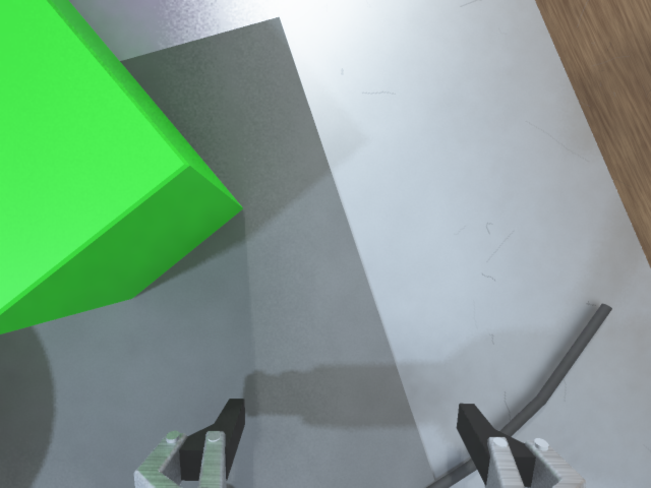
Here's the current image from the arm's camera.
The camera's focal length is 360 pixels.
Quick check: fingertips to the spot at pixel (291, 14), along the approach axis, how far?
6.2 cm
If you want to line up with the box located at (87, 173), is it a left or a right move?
Left
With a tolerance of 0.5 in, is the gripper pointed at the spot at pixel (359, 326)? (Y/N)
N
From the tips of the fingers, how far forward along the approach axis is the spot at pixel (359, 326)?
2.7 cm
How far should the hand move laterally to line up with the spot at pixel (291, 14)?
Left by 2.9 cm
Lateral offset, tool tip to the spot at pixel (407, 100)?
Right by 3.0 cm
